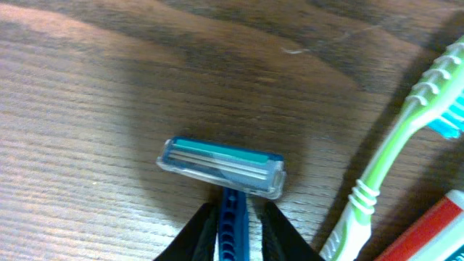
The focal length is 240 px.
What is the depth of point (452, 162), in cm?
8.9
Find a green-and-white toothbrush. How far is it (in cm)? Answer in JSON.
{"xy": [432, 108], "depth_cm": 7.6}
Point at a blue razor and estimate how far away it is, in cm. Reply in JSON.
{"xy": [243, 170], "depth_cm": 8.0}
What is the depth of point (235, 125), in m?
0.09
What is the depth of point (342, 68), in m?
0.08
